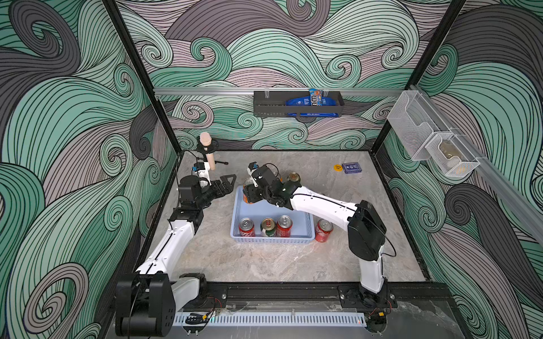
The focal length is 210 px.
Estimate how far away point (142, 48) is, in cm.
84.5
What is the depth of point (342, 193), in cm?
105.2
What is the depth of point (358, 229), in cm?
46.9
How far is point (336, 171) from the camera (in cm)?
115.2
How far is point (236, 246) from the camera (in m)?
0.873
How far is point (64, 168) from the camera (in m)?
0.568
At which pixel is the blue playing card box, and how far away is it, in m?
(353, 167), 1.133 m
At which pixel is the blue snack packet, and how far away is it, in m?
(315, 97), 0.919 m
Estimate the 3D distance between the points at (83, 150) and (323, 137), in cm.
107.6
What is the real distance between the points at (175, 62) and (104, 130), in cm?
40.3
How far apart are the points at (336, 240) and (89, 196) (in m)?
0.920
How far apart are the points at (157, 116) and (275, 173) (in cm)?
68.0
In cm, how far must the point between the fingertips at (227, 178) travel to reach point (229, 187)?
10.1
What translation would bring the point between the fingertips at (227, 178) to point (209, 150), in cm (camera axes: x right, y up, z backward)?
-10.1, 12.3, -9.8
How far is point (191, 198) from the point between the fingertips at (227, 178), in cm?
22.1
